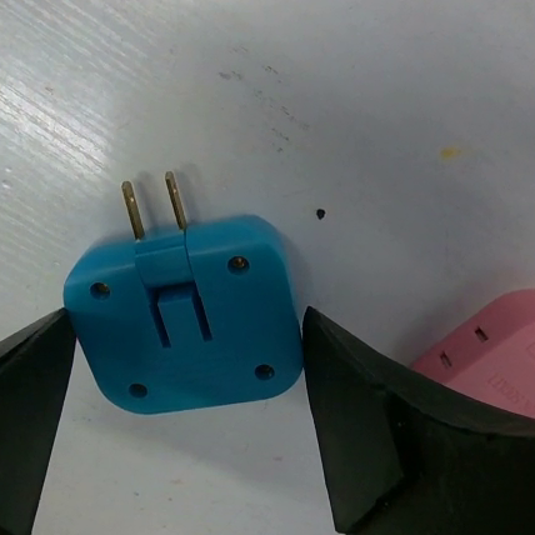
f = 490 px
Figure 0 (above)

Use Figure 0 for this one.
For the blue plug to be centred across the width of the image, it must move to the right.
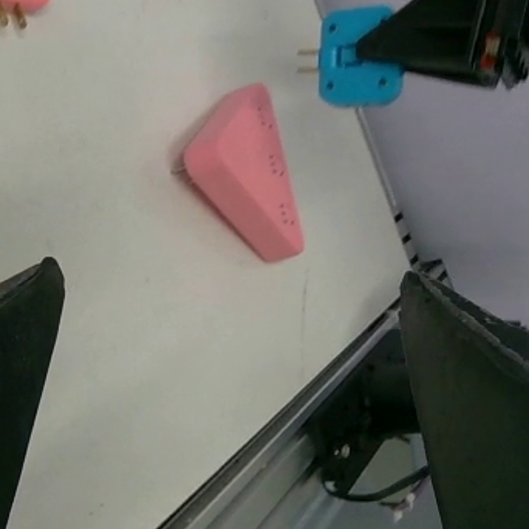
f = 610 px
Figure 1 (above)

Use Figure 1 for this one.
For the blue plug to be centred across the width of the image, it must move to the left.
